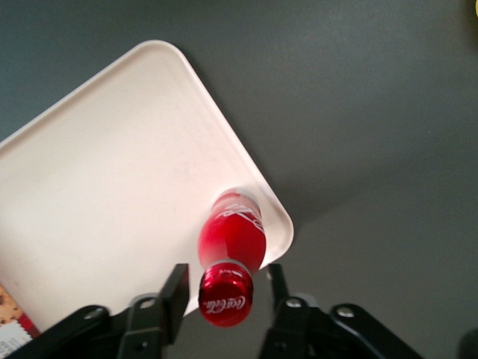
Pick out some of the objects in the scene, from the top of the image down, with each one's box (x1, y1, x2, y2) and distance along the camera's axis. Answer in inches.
1. white plastic tray: [0, 40, 293, 330]; 12.3 in
2. red Coca-Cola bottle: [198, 188, 266, 327]; 7.2 in

